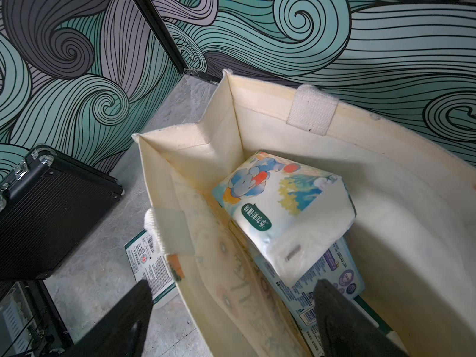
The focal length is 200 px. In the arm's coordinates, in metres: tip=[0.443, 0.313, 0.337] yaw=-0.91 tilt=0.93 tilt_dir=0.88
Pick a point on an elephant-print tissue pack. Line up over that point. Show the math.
Elephant-print tissue pack: at (283, 203)
Going straight down, the gripper lands at: (276, 280)
Gap right in the image ≈ 0.029 m
Gap up in the image ≈ 0.061 m
Image right, in the arm's axes = (cos(yaw), sin(yaw)) = (cos(-0.91), sin(-0.91)) = (0.614, -0.790)
Image up, in the arm's axes = (-sin(yaw), cos(yaw)) = (0.790, 0.614)
Move = gap right × image right + gap up × image up = 0.029 × (0.614, -0.790) + 0.061 × (0.790, 0.614) = (0.066, 0.015) m
Goal = tip + move = (0.443, 0.313) + (0.066, 0.015) = (0.509, 0.328) m
Length of the move = √(0.066² + 0.015²) = 0.068 m
Lined up already (within 0.02 m)? 0.068 ≥ 0.02, so no
